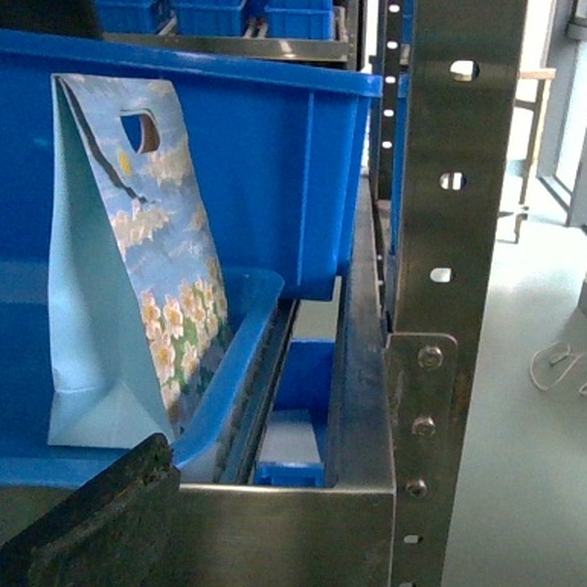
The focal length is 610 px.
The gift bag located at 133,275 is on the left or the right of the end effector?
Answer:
Left
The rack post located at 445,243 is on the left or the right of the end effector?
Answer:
Right
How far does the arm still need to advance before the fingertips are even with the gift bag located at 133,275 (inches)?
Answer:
About 5.7 in
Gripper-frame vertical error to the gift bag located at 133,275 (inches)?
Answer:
Down 1.5 in
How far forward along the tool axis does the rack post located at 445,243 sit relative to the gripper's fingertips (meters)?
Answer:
About 0.204 m
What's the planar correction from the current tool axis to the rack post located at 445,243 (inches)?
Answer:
Right 0.9 in and down 1.9 in
